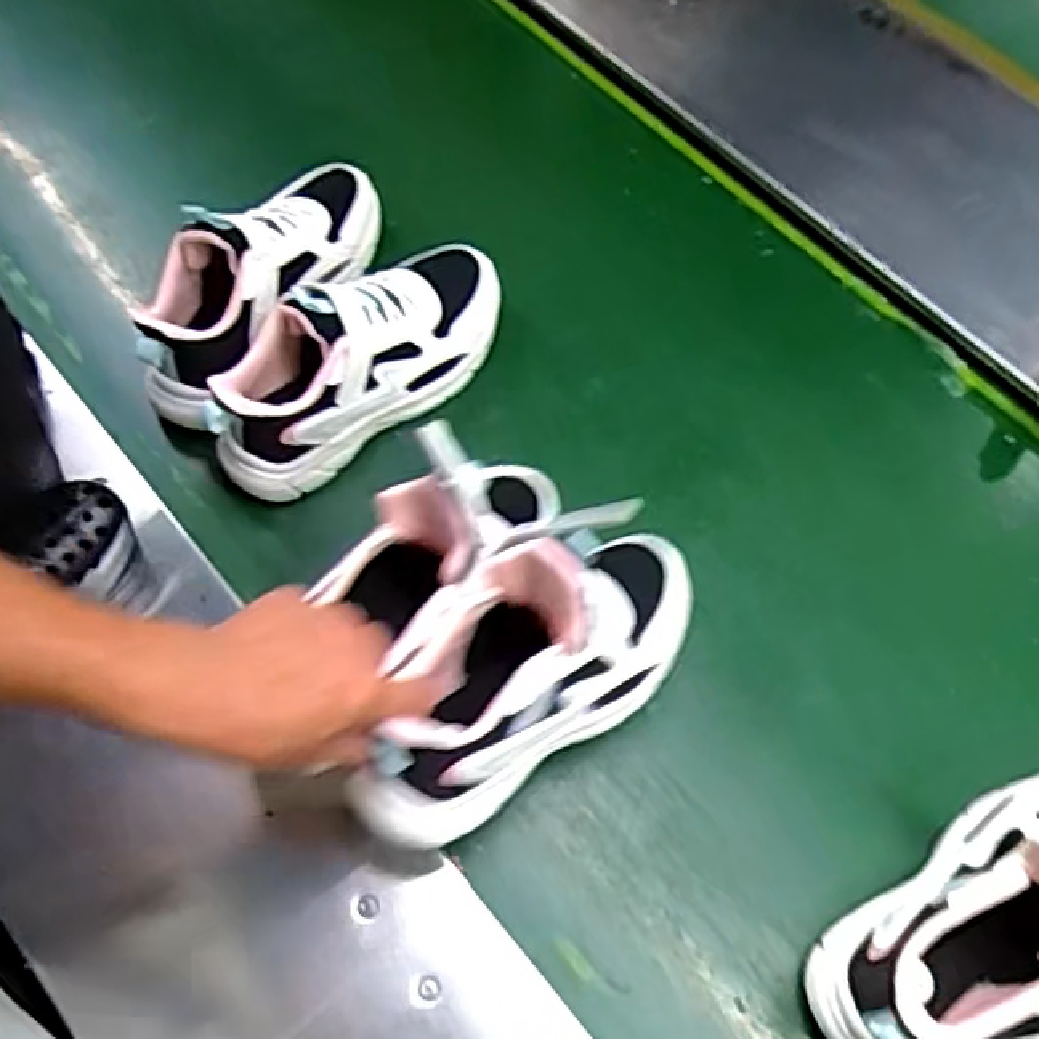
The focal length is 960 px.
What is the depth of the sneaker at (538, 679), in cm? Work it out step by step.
Edges: (356, 815), (689, 571)
Actual size parallel to the image plane ≈ 24.3 cm
Apparent size = √((689 − 356)² + (815 − 571)²) = 413 px
Distance = focal length × actual size / apparent size = 960 × 24.3 / 413 = 56.5 cm
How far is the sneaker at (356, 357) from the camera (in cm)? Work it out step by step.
Edges: (215, 455), (495, 264)
Actual size parallel to the image plane ≈ 25.4 cm
Apparent size = √((495 − 215)² + (455 − 264)²) = 339 px
Distance = focal length × actual size / apparent size = 960 × 25.4 / 339 = 71.9 cm
